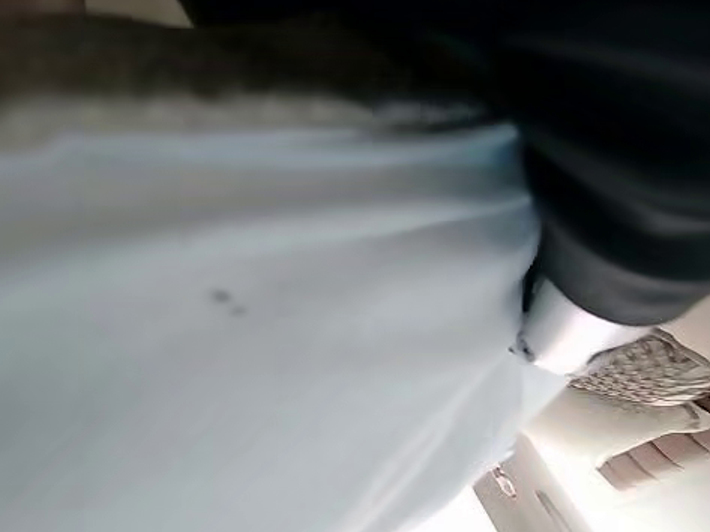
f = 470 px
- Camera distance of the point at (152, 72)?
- 10.4cm.
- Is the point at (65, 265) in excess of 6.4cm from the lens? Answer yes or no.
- Yes.
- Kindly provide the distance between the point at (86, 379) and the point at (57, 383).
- 0.6cm.
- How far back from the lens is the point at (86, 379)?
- 11.9cm.
